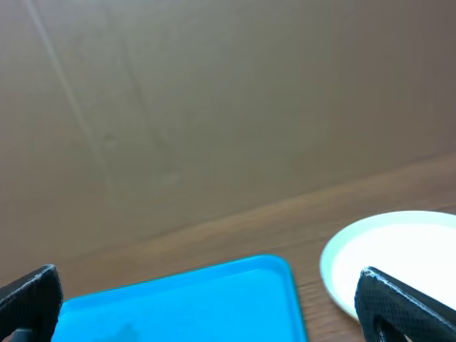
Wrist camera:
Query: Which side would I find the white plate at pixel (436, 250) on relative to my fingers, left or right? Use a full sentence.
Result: From the hand's current position, the white plate is to the right.
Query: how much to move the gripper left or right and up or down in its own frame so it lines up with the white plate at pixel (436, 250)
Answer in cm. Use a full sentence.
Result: The sideways and vertical offset from the gripper's axis to the white plate at pixel (436, 250) is 26.7 cm to the right and 16.3 cm down.
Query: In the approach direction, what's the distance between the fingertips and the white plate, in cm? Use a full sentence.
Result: To be level with the white plate, the gripper must still advance 21.6 cm.
